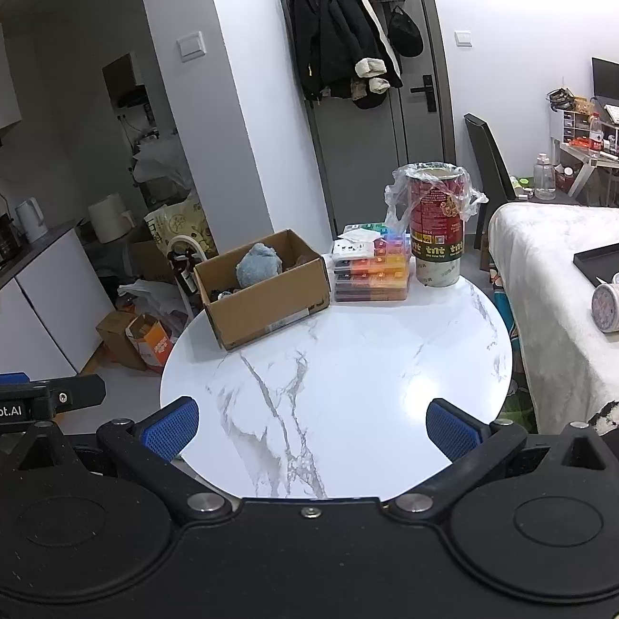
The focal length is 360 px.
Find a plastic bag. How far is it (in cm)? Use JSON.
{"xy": [450, 179], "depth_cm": 49.8}
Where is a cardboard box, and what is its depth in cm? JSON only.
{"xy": [148, 336], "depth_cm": 148.0}
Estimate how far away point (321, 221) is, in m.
1.975
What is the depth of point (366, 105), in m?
1.619
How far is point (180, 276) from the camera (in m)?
1.358
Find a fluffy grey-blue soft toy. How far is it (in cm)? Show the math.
Location: (262, 263)
Opposite edges: (236, 272), (277, 254)
Size in pixels = √((277 − 236)² + (272 − 254)²) = 45 px
Real size ≈ 8.1 cm
Distance = focal length × real size ÷ size in pixels = 360 × 8.1 ÷ 45 = 64.8 cm
